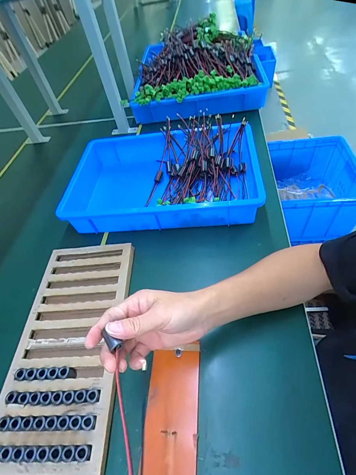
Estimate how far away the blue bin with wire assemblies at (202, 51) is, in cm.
82.5
